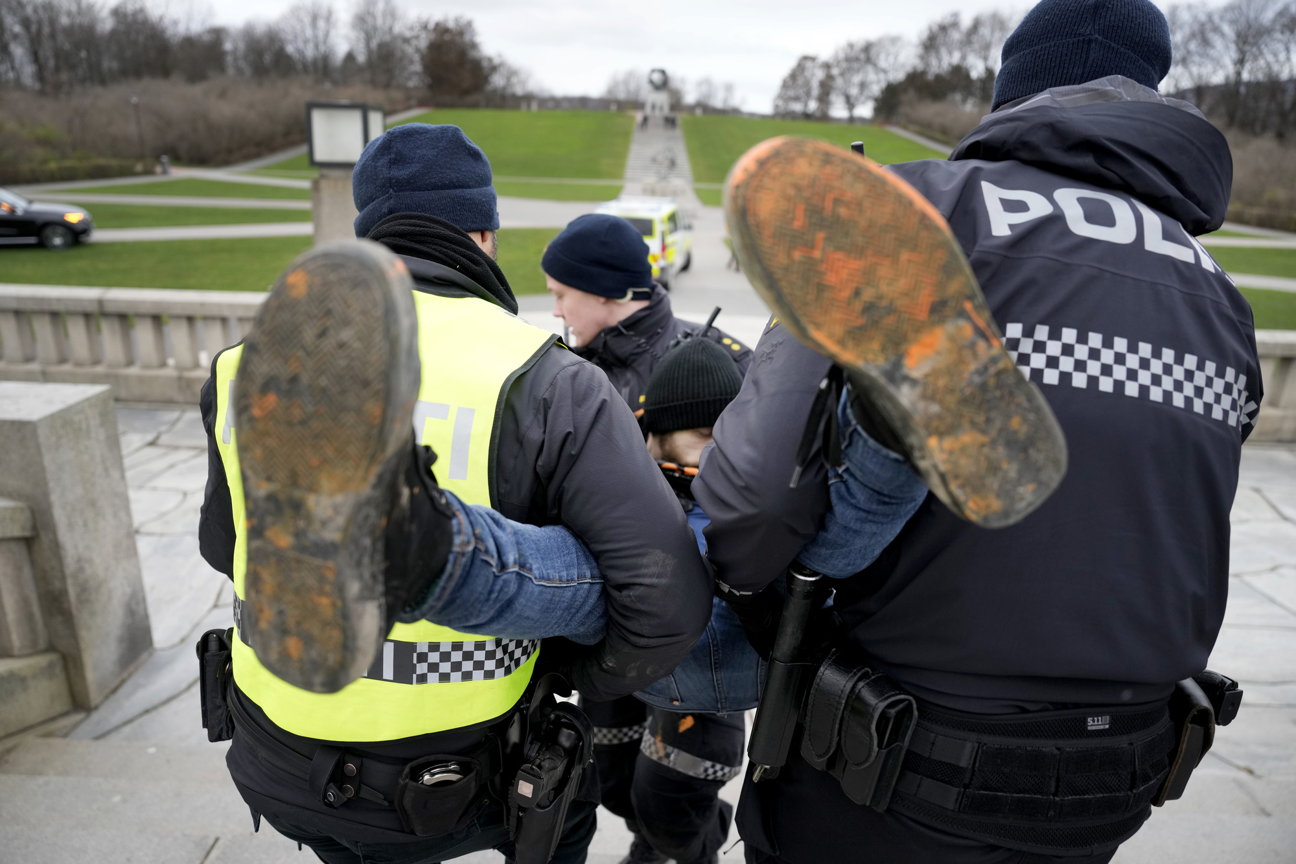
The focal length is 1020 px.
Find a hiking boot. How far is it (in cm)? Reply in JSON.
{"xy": [323, 459], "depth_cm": 71.3}
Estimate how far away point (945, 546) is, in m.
0.966
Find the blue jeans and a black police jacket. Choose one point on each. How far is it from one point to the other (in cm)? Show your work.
Blue jeans: pixel (573, 580), depth ≈ 99.4 cm
Black police jacket: pixel (1108, 397), depth ≈ 92.0 cm
Difference across the image ≈ 52.0 cm
Depth difference = 99.4 - 92.0 = 7.4 cm
Distance = √(difference across the image² + depth difference²) = √(52.0² + 7.4²) = 52.5 cm
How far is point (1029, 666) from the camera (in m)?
0.962
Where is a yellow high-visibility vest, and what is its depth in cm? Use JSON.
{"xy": [464, 466], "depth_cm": 100.3}
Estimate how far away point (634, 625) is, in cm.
106.5
